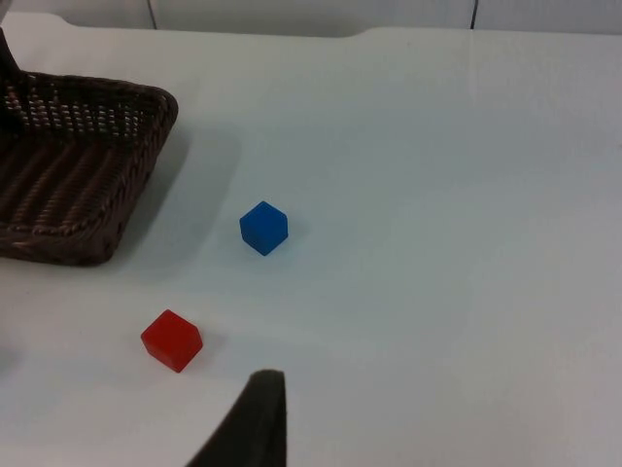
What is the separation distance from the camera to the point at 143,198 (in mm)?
556

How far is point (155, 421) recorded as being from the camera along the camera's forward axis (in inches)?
16.26

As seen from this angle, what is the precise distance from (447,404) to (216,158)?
32.6 cm

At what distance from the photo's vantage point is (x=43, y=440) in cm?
40.7

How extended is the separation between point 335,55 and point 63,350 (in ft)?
1.475

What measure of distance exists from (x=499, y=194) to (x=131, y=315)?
33.9 centimetres

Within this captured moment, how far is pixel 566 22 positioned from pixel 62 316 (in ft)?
2.120

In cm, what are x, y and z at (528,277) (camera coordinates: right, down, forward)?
(17.7, 2.2, 48.3)

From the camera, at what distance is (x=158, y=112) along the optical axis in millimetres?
540

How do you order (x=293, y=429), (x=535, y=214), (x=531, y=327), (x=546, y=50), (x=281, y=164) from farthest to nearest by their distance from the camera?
(x=546, y=50) > (x=281, y=164) > (x=535, y=214) > (x=531, y=327) > (x=293, y=429)

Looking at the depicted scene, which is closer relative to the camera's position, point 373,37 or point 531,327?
point 531,327

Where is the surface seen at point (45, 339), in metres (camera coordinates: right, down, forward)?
(-0.204, 0.068, 0.460)

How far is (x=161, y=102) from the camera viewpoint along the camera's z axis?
0.545 metres

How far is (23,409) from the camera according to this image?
0.423 metres

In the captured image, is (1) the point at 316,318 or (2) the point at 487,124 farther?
(2) the point at 487,124

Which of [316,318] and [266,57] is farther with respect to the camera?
[266,57]

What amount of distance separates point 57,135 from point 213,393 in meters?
0.333

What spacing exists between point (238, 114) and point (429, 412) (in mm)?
376

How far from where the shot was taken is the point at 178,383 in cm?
43.1

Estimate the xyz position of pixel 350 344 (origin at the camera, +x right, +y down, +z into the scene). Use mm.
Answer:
(31, 72, 448)

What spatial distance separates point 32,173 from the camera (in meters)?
0.568

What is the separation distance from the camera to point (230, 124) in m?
0.625

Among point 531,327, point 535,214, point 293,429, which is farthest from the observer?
point 535,214
